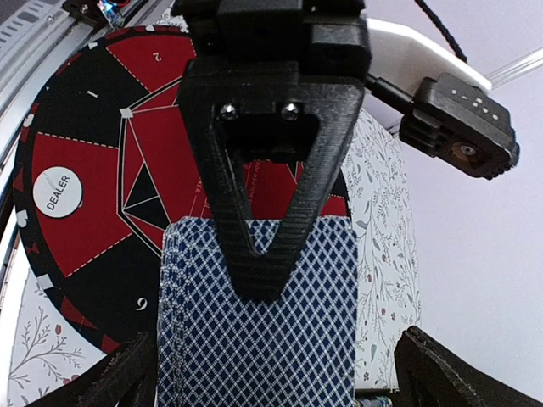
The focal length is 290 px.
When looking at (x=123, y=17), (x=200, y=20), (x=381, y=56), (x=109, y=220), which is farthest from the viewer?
(x=123, y=17)

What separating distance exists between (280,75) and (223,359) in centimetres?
9.8

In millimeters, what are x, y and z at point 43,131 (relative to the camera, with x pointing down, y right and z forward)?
(-67, -217, 208)

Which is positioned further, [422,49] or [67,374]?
[67,374]

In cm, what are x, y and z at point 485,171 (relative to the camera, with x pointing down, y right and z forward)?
(-1.4, 9.8, 10.8)

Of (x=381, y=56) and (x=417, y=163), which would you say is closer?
(x=381, y=56)

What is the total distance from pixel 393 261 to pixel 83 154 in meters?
0.556

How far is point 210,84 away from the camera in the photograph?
9.2 cm

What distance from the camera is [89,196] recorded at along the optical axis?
0.227m

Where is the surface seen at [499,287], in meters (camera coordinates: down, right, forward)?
(0.179, 0.469, 0.453)

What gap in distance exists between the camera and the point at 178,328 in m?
0.089

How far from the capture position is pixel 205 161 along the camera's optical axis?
3.78 inches

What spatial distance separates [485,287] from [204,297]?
24.69 inches

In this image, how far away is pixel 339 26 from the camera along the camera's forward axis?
0.244ft

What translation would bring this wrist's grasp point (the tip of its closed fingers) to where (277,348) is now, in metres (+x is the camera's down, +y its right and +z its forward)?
(-0.004, 0.000, -0.005)

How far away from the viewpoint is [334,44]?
0.075 m

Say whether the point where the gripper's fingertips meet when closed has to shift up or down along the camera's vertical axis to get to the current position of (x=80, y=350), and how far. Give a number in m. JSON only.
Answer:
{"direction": "down", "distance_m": 0.071}

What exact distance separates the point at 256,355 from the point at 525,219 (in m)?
0.652

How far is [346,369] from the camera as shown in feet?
0.270

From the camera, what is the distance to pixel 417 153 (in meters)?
0.741

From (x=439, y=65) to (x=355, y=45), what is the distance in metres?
0.051

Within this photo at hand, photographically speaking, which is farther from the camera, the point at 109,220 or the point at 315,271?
the point at 109,220

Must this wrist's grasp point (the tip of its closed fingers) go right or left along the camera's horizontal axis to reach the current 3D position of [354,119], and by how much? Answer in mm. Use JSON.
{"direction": "right", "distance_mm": 25}

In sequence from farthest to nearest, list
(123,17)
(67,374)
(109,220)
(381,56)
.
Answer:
(123,17) > (109,220) > (67,374) > (381,56)

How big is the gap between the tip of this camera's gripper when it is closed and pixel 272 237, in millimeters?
40

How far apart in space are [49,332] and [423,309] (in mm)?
681

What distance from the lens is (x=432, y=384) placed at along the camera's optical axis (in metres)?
0.064
